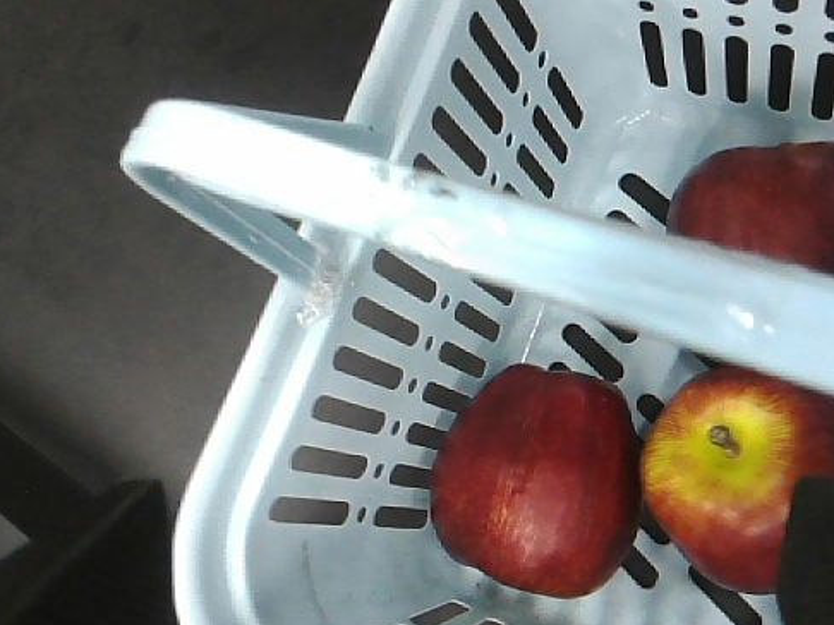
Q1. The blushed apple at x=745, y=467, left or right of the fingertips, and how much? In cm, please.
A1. right: 8.8 cm

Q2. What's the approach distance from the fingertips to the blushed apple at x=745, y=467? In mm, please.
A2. 139 mm

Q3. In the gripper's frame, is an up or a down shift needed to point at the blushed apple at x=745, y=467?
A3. down

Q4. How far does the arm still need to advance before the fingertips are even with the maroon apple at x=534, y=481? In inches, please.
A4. 6.3 in

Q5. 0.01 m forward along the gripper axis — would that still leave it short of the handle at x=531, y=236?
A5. yep

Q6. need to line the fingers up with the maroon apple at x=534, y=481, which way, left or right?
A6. right

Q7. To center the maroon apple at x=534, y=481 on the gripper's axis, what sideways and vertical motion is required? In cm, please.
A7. right: 2.2 cm and down: 8.6 cm

